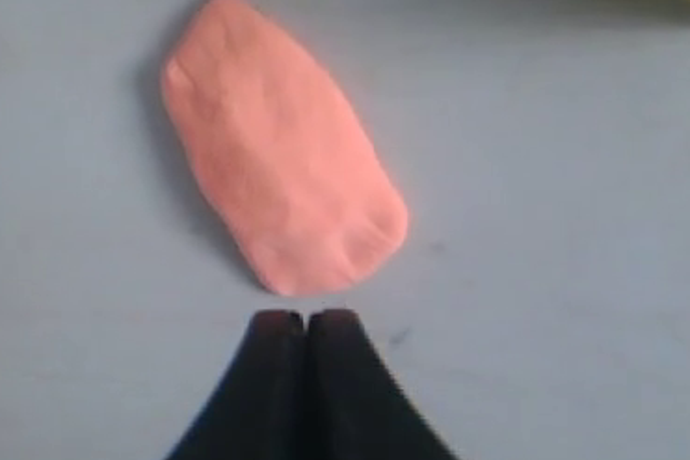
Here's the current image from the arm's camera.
[request] how far forward along the gripper's pointing direction is the clay seen at 276,142 relative to the finger tips
[millimeters] Roughly is fine. Tell me briefly.
[reply] Close to 97mm.
[request] Tell me the sideways offset of the clay seen at 276,142 relative to the end effector. [millimeters] Roughly is fine. Tell me briefly.
[reply] Roughly 5mm to the left for the clay seen at 276,142.
